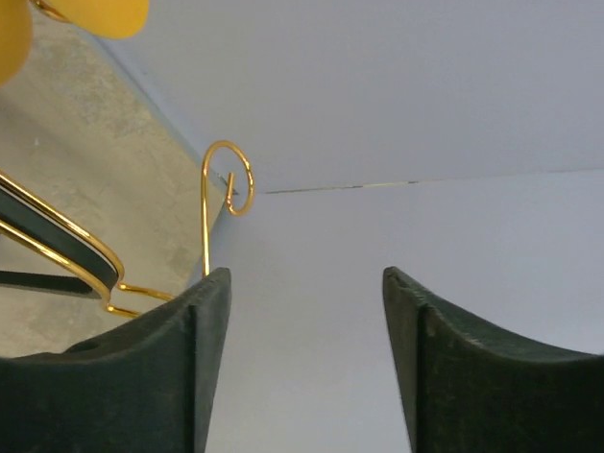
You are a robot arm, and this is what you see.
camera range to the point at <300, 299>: 55 cm
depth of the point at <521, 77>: 41 cm
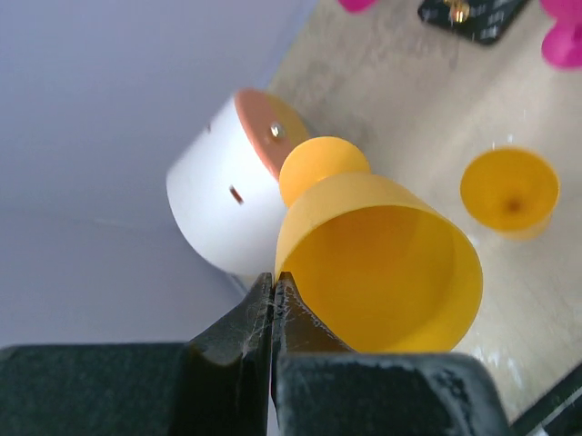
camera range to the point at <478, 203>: 38 cm
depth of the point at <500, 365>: 46 cm
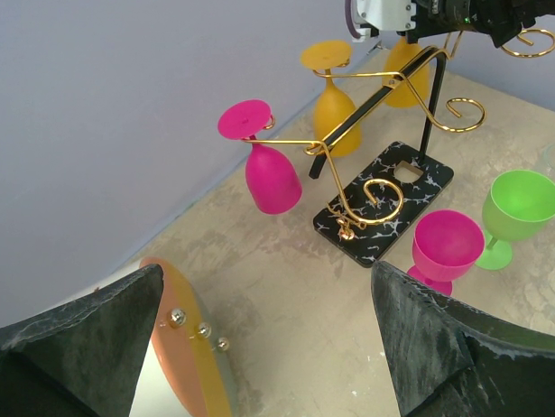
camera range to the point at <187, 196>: 76 cm
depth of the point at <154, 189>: 70 cm
